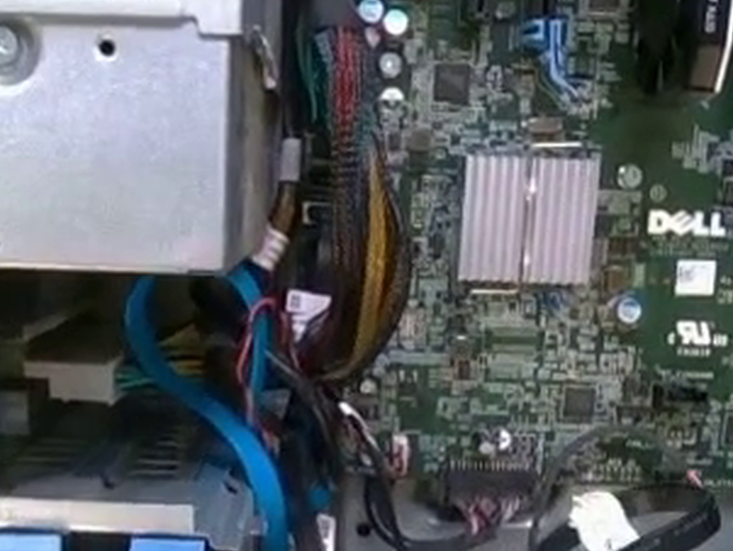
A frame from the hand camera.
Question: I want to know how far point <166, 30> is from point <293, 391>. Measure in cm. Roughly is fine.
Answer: 11 centimeters or so.

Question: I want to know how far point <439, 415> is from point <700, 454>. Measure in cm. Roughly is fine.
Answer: 9 centimeters or so.

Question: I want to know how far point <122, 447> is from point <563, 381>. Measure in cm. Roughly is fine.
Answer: 16 centimeters or so.

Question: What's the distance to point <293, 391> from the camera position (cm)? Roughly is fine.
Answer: Approximately 26 centimeters.

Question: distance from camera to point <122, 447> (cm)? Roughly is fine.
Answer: Depth: 24 centimeters.

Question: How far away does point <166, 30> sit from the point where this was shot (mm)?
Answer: Looks like 180 millimeters.

